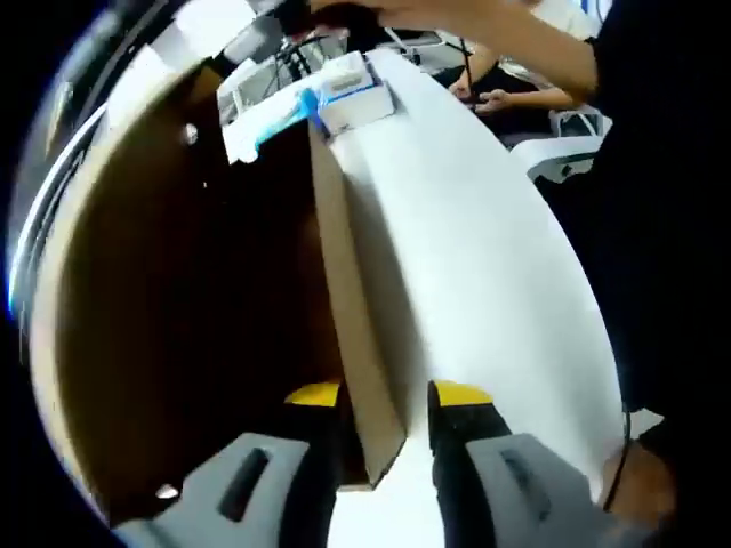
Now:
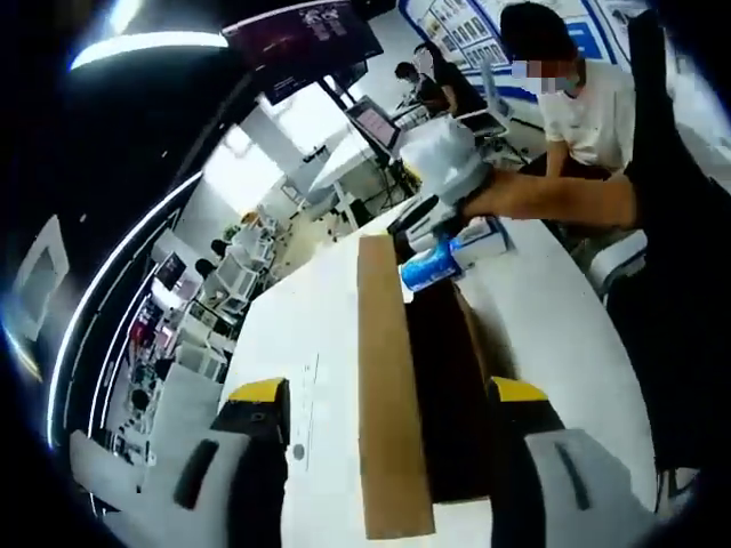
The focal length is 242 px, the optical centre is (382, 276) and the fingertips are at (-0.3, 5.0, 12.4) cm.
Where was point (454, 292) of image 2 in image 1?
[309, 144]
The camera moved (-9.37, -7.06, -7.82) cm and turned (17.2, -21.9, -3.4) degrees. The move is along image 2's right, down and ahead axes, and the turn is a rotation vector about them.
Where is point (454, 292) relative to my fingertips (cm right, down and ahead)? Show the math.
In image 1: (309, 144)
Lens distortion: too large to triangulate
Depth ~ 31.9 cm
Right of the camera ~ 9.8 cm
Down from the camera ~ 2.3 cm
Offset = (right, down, depth) - fingertips = (9.8, 2.3, 31.9) - (-0.3, 5.0, 12.4) = (10.1, -2.7, 19.5) cm
Would the fingertips close on that exact spot? no
